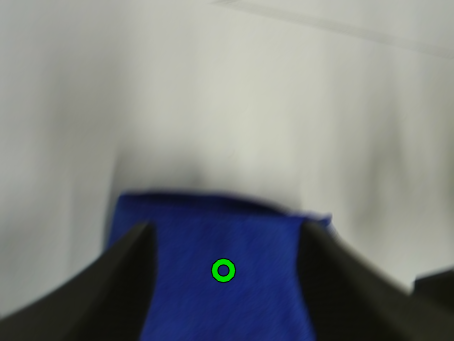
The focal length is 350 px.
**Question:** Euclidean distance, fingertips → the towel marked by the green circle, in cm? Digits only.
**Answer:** 11.1

